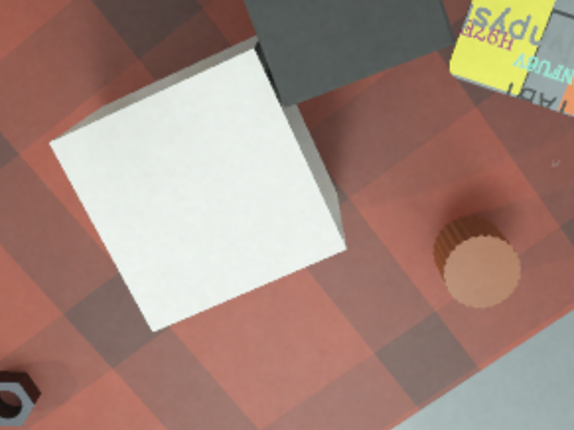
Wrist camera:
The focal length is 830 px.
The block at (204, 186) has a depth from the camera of 16.5 cm.
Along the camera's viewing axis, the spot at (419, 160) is 20.8 cm out.
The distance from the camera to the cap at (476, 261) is 19.8 cm.
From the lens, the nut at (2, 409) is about 22.6 cm away.
